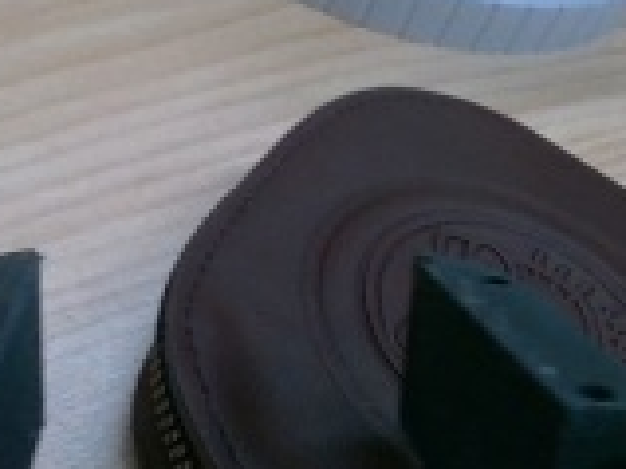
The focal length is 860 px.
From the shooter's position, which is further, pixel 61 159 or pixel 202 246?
pixel 61 159

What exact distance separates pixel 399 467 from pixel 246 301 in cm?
3.1

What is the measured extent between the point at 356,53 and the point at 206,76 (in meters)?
0.044

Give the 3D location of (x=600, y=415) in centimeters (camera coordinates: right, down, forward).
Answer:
(2.3, 1.5, 7.5)

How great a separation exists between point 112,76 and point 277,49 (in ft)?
0.148

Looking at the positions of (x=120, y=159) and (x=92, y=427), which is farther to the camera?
(x=120, y=159)

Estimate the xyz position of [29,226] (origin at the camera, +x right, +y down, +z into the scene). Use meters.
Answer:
(-0.053, -0.002, 0.154)

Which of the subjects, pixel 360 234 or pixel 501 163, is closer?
pixel 360 234

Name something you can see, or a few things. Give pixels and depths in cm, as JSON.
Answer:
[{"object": "brown leather zip pouch", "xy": [498, 218], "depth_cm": 15.5}]

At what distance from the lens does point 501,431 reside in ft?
0.273

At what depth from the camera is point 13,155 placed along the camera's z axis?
0.164m

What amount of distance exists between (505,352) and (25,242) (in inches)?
3.89

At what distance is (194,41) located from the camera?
0.674 feet

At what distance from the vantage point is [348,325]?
12.8cm

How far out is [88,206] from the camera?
16.2 centimetres

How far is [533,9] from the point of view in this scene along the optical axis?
0.238m

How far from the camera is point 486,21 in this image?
23.4 centimetres

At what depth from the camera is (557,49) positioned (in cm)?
25.4
